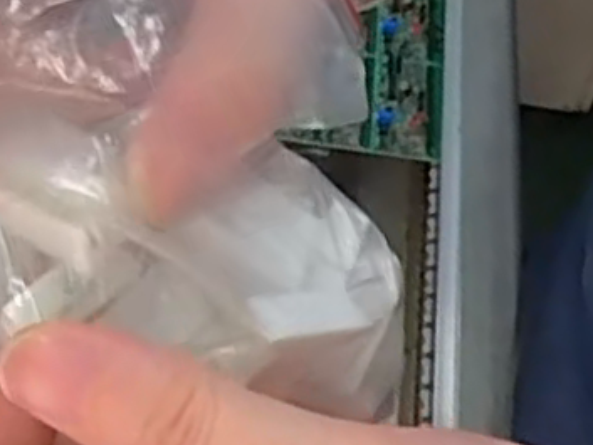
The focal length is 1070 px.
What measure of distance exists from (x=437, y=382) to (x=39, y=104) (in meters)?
0.426

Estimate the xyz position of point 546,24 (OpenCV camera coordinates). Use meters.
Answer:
(0.348, -0.277, 1.521)

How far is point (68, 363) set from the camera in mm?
153

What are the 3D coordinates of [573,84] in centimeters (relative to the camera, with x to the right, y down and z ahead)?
(40.4, -20.2, 160.0)

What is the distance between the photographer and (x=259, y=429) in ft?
0.508

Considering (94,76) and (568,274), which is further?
(568,274)

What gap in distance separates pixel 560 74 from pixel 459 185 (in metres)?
1.026

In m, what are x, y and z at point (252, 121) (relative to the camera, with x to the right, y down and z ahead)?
(-0.007, -0.017, 0.176)

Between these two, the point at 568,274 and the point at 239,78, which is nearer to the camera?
the point at 239,78

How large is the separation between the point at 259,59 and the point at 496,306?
0.424m

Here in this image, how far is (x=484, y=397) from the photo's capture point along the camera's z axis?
554 millimetres

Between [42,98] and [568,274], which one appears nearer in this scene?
[42,98]

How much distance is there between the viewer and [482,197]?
61.5 cm

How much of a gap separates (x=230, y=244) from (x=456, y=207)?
44.6 centimetres

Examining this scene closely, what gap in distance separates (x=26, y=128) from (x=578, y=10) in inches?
57.12

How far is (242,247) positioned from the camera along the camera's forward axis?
18.2 centimetres

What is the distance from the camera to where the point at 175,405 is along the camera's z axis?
153 mm

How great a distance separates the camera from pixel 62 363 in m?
0.153

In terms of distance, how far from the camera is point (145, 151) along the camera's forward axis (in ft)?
0.524

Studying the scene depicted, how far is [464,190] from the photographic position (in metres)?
0.617
